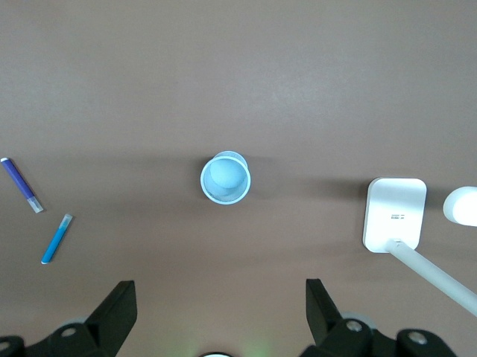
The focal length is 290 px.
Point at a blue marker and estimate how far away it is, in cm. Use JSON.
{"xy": [7, 163], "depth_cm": 59.8}
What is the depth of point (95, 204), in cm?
62.7
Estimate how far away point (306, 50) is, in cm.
55.5
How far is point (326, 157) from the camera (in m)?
0.600
